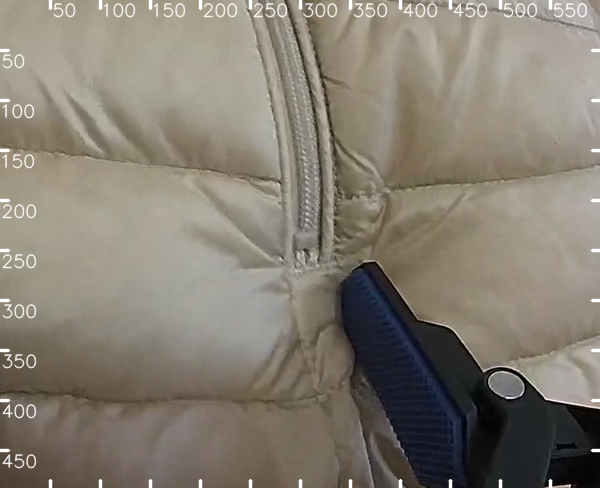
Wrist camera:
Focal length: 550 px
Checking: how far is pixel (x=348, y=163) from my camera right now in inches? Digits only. 4.5
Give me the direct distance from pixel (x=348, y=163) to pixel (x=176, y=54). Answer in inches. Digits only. 1.7
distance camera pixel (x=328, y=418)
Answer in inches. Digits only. 4.2
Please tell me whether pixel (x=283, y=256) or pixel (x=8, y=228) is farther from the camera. pixel (x=283, y=256)
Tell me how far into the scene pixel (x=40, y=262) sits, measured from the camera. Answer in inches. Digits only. 3.2
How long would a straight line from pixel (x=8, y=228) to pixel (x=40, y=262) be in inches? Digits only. 0.3
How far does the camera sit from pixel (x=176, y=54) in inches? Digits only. 3.7
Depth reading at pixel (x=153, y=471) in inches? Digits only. 3.4
